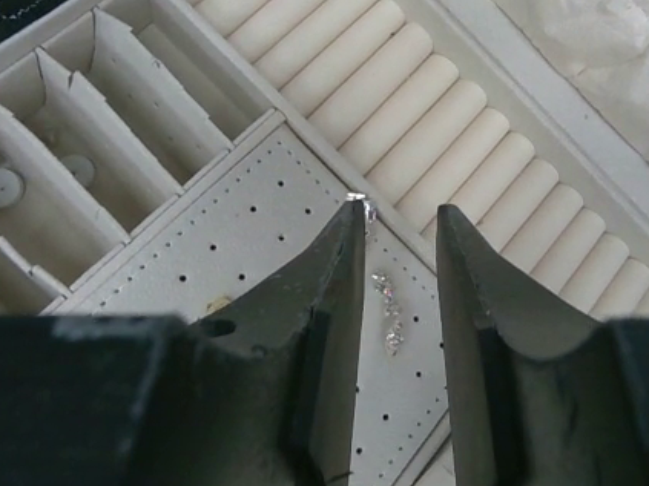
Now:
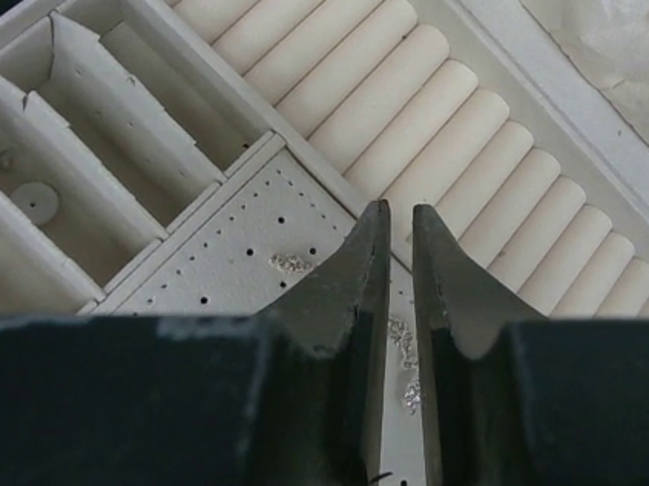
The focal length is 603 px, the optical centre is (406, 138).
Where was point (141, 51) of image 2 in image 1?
[167, 47]
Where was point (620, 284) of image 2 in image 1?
[592, 256]
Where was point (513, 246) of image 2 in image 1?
[490, 217]
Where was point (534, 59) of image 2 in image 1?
[507, 51]
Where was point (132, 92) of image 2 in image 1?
[158, 74]
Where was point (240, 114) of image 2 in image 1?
[248, 97]
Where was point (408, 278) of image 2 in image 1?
[393, 238]
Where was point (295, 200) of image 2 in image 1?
[293, 167]
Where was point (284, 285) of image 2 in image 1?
[282, 239]
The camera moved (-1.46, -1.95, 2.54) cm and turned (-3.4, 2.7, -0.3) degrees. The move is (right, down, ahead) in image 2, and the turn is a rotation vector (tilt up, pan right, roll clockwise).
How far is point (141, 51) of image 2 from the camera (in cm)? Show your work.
Match in image 1: (167, 47)
Lens distortion: small
Without the rotation = (167, 47) rotated by (3.4, -2.7, 0.3) degrees = (131, 6)
Parallax in y = 6 - 51 = -45 px
Pixels from centre = 6 - 138 = -132 px
Depth = (focal length * move down - pixels from centre * move ahead) / parallax = (603 * (-1.95) - (-132) * 2.54) / (-45) = (-1175.85 - (-335.28)) / (-45) = -840.57 / (-45) = 18.7 cm
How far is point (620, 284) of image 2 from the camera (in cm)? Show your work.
Match in image 1: (592, 256)
Lens distortion: small
Without the rotation = (592, 256) rotated by (3.4, -2.7, 0.3) degrees = (559, 219)
Parallax in y = 219 - 284 = -65 px
Pixels from centre = 219 - 138 = 81 px
Depth = (focal length * move down - pixels from centre * move ahead) / parallax = (603 * (-1.95) - 81 * 2.54) / (-65) = (-1175.85 - 205.74) / (-65) = -1381.59 / (-65) = 21.3 cm
